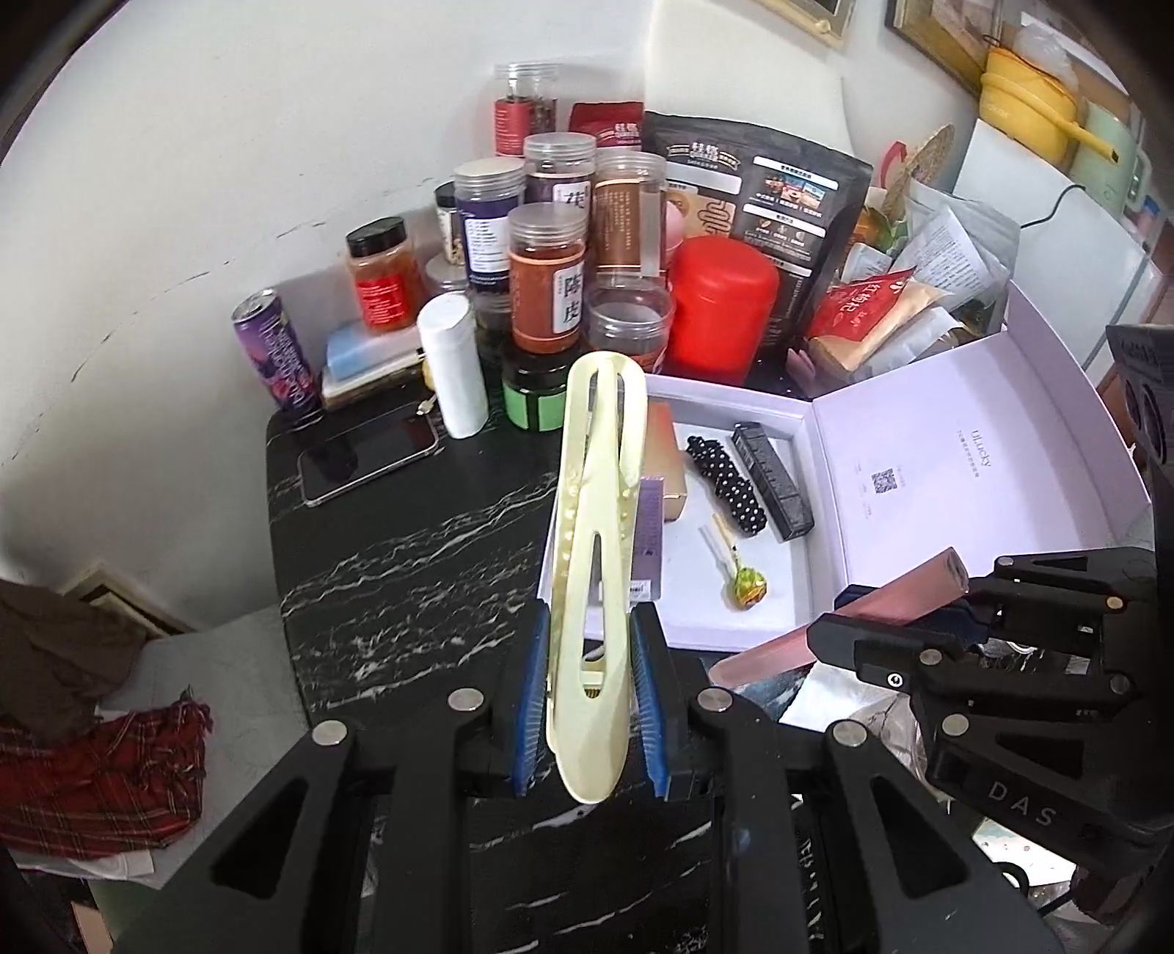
- is the cream hair clip near column 595, row 529 over 0.3 inches wide
- Yes.
- Estimate how far from the lens the cream hair clip near column 595, row 529 is. No need to be exact. Say it as you would aloud.
- Four inches.
